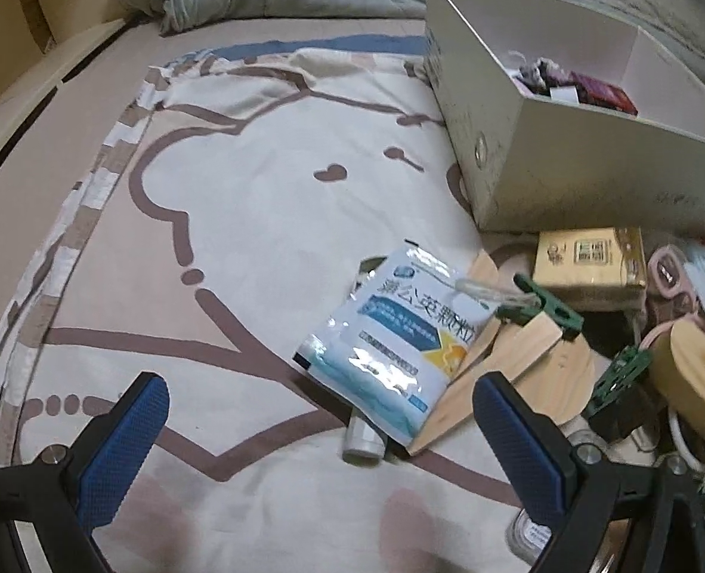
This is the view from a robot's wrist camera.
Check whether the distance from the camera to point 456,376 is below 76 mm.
no

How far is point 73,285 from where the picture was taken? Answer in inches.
About 7.4 in from the camera.

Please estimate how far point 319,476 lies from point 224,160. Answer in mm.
Around 240 mm.

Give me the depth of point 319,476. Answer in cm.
About 15.9 cm.

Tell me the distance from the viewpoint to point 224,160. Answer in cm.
It's about 27.2 cm away.

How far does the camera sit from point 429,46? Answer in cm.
The depth is 33.0 cm.

